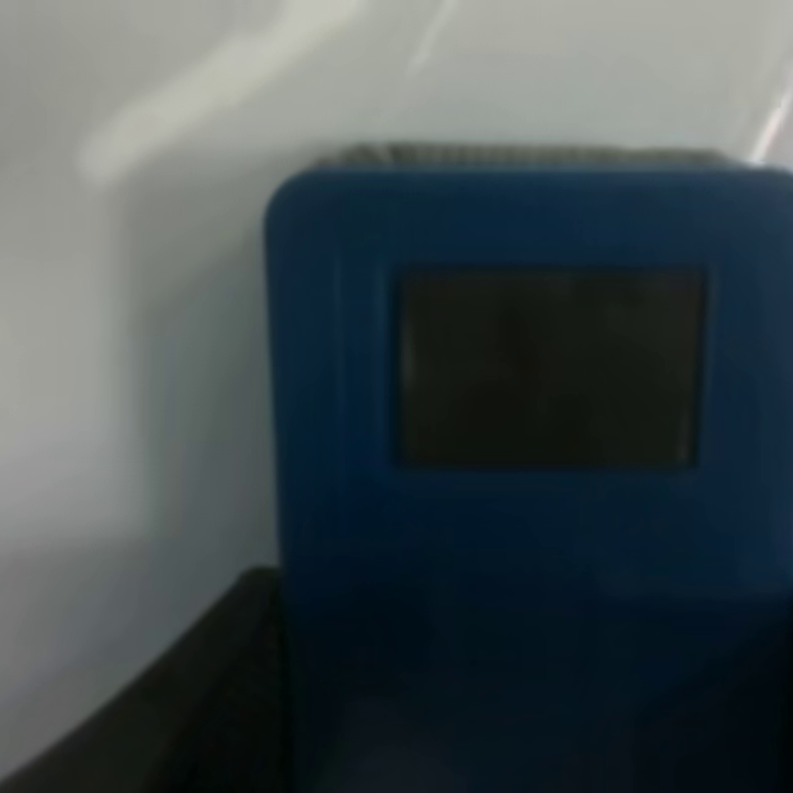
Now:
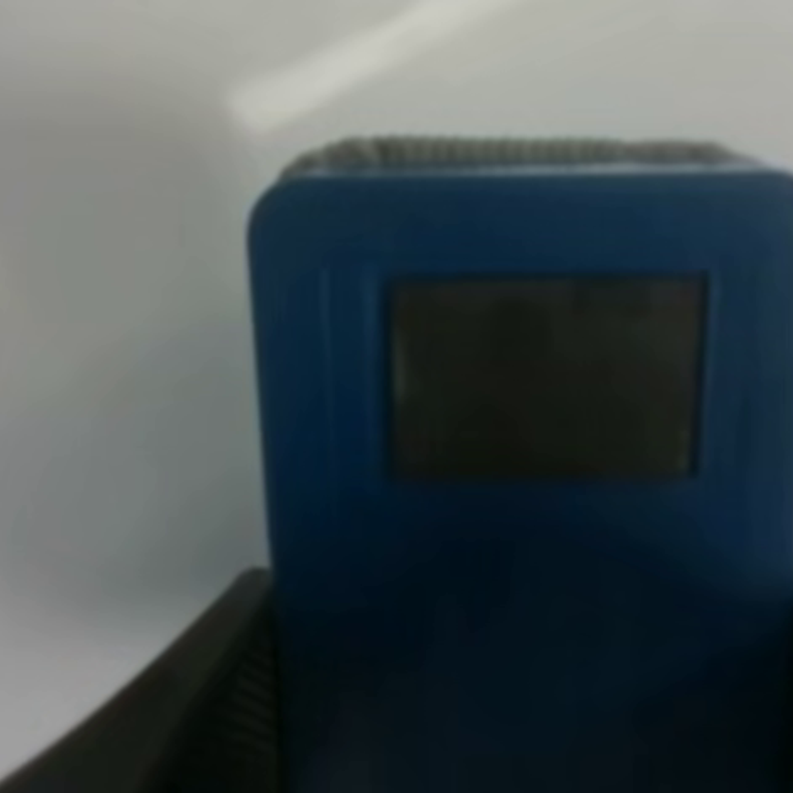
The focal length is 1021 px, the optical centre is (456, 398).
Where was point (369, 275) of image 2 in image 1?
moved
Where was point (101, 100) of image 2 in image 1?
out of view
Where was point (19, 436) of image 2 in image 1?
out of view
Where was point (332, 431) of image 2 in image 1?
moved
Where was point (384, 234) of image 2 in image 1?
moved
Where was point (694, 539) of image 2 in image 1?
moved
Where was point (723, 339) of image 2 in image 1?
moved
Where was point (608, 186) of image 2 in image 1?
moved
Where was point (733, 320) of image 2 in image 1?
moved
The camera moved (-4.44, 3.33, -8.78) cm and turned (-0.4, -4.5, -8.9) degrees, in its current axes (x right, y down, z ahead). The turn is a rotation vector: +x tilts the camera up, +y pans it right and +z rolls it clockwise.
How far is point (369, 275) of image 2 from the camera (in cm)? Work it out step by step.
Same point in image 1: it moved, so can't triangulate
Depth: about 9.2 cm
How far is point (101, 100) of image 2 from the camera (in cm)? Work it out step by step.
Same point in image 1: out of view, so can't triangulate
Depth: about 15.7 cm
